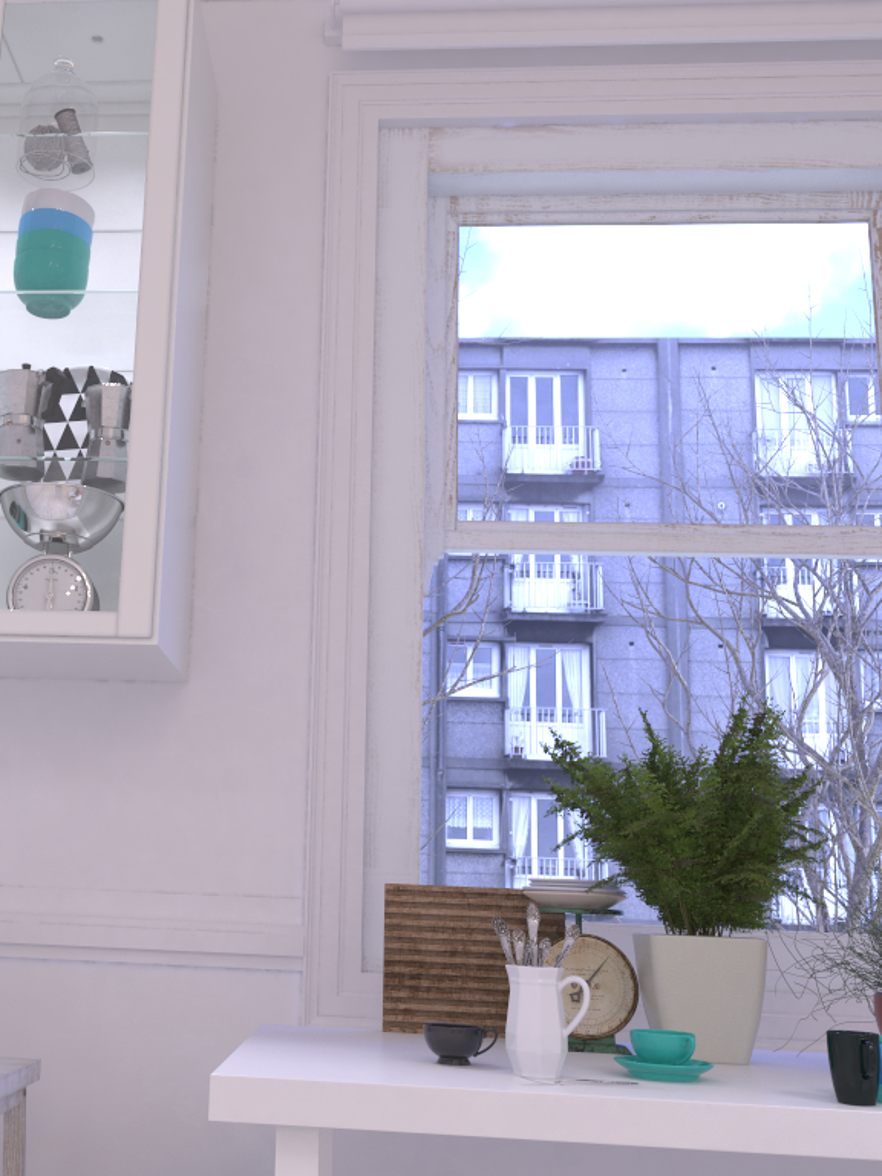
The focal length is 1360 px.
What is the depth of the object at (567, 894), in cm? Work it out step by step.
Endpoints: (523, 893), (625, 895)
True size ~ 16.2 cm
Apparent size = sqrt((625 - 523)**2 + (895 - 893)**2) = 102 px
Depth = focal length * true size / apparent size = 1360 * 16.2 / 102 = 216.0 cm
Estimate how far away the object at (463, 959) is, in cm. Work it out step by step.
Endpoints: (419, 885), (419, 1033)
True size ~ 24.3 cm
Apparent size = 1033 - 885 = 148 px
Depth = focal length * true size / apparent size = 1360 * 24.3 / 148 = 223.3 cm
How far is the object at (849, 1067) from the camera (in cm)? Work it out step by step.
Endpoints: (853, 1030), (853, 1105)
True size ~ 8.4 cm
Apparent size = 1105 - 1030 = 75 px
Depth = focal length * true size / apparent size = 1360 * 8.4 / 75 = 152.3 cm
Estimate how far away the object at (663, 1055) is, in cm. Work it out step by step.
Endpoints: (615, 1058), (711, 1065)
True size ~ 12.2 cm
Apparent size = sqrt((711 - 615)**2 + (1065 - 1058)**2) = 96 px
Depth = focal length * true size / apparent size = 1360 * 12.2 / 96 = 172.8 cm
